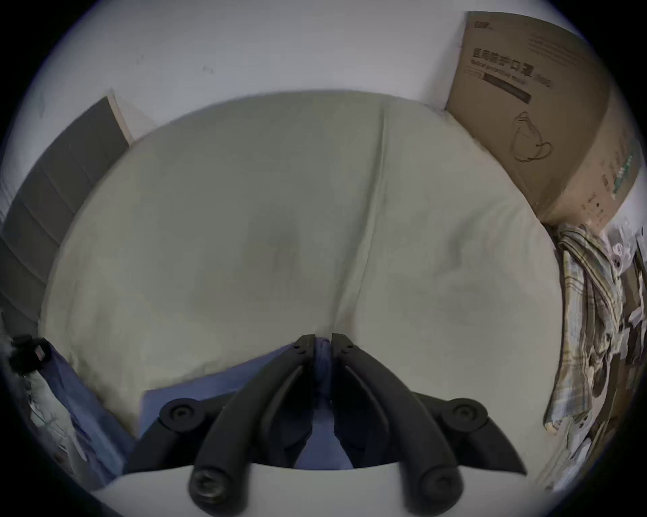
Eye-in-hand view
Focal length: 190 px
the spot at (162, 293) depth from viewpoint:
0.158 metres.
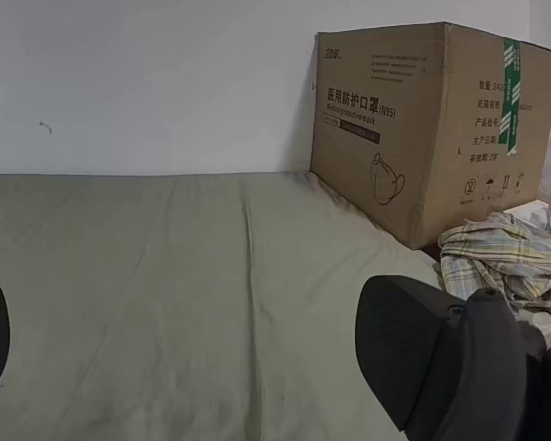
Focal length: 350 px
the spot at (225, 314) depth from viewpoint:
0.554 metres.
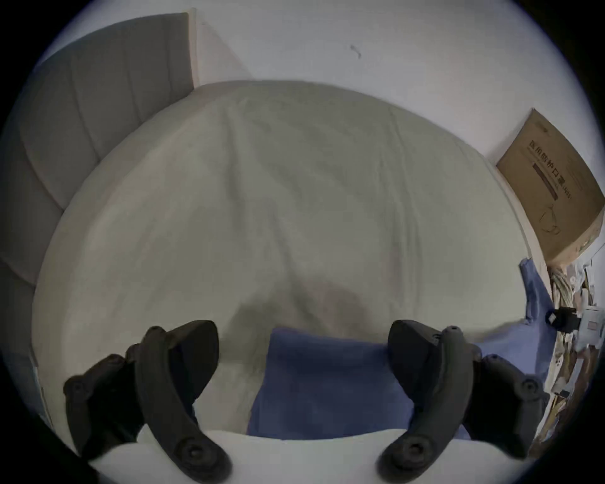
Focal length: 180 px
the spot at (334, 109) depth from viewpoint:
0.314 metres.
